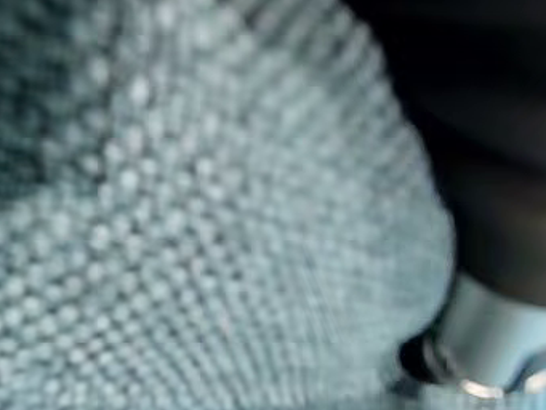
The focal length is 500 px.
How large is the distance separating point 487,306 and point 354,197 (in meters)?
0.030

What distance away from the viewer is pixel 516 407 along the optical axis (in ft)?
0.281

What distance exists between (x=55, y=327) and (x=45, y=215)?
0.047 feet

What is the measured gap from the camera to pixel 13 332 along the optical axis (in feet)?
0.211

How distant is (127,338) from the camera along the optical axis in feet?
0.223

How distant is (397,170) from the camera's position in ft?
0.247

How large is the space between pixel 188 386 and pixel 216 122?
0.038 m

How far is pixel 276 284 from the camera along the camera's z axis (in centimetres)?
7.3

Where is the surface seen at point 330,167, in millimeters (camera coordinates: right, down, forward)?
(8, -5, 73)

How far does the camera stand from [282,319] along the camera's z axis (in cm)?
7.5

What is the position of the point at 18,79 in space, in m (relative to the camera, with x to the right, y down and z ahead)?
(-0.029, -0.014, 0.061)

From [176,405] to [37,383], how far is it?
0.060 ft

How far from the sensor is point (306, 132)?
0.071 meters

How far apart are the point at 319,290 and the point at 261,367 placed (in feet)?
0.048

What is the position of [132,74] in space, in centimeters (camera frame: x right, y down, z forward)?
(-1.7, -1.6, 6.3)

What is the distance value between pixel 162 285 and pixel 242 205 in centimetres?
1.5

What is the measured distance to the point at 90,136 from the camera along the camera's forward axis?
0.209 ft

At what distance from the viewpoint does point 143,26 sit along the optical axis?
63 mm
